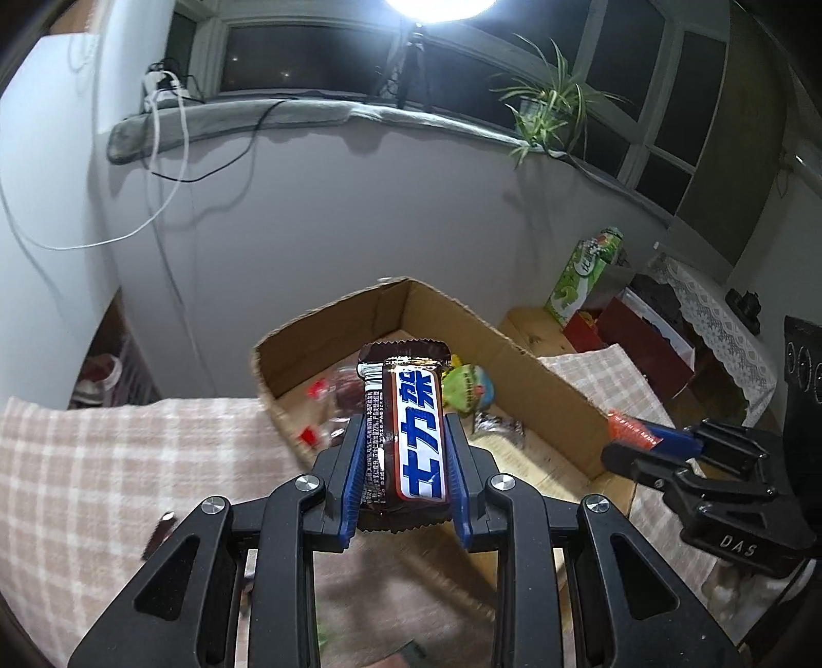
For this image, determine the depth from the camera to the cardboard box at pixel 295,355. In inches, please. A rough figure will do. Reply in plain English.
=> Measured from the camera, the cardboard box at pixel 295,355 is 9 inches away.
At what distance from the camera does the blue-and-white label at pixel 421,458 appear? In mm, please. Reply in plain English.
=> Along the camera's viewing axis, the blue-and-white label at pixel 421,458 is 98 millimeters out.
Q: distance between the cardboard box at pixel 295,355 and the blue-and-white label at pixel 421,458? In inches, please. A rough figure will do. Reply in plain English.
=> distance from the cardboard box at pixel 295,355 to the blue-and-white label at pixel 421,458 is roughly 6 inches
